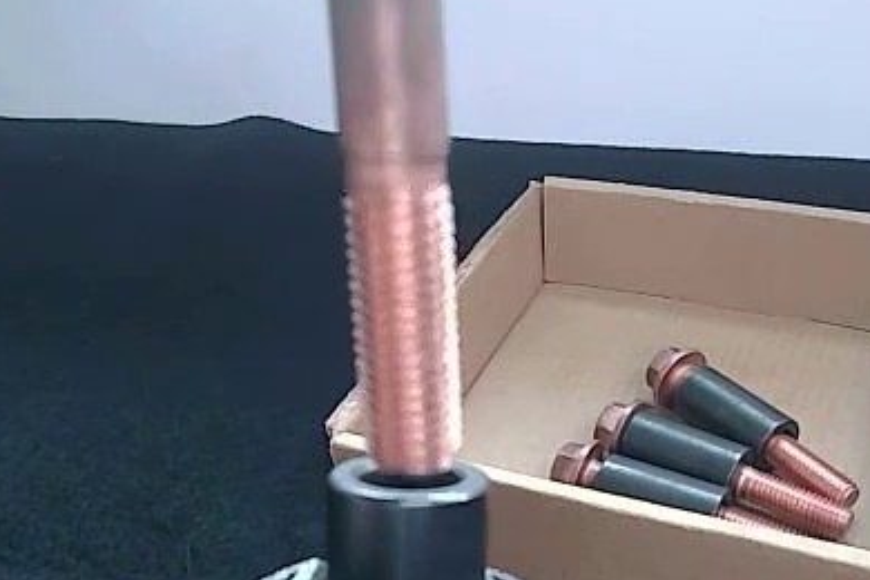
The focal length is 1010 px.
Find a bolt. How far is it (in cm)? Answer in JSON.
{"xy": [692, 389], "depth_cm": 32.2}
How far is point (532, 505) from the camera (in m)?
0.26
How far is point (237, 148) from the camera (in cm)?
57.6
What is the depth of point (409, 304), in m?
0.11
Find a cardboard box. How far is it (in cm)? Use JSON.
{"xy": [855, 317], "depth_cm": 36.0}
